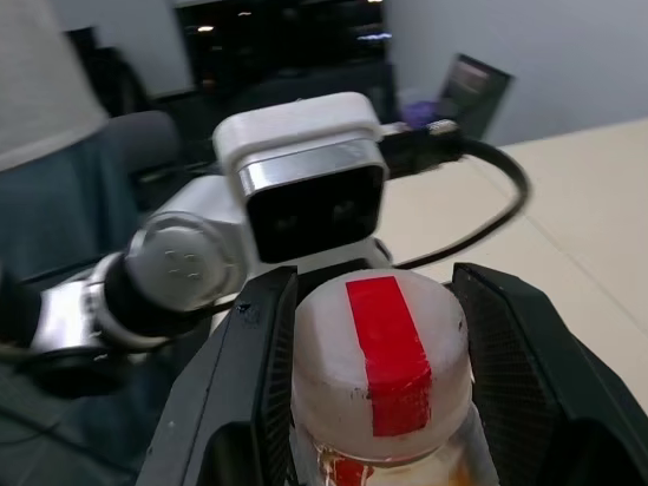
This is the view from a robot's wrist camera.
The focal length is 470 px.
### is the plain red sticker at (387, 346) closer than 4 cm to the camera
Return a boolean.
false

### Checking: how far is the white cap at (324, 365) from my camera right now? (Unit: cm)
8.5 cm

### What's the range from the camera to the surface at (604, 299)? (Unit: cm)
41.5 cm

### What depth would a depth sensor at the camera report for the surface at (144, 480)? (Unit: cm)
5.7 cm

